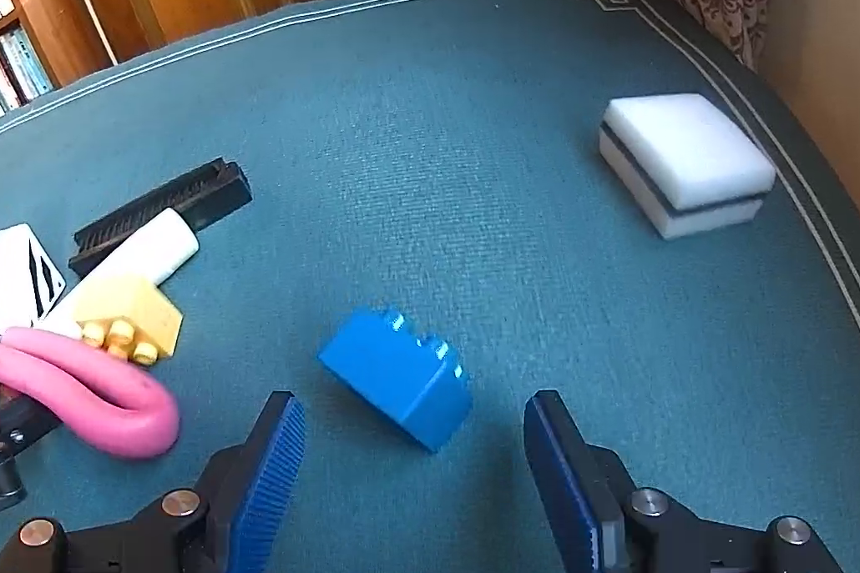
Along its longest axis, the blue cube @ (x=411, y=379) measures 0.041 m.
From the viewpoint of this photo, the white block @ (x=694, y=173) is 0.149 m away.
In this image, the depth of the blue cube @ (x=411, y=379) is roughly 0.121 m.
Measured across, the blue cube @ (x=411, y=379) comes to 0.023 m.
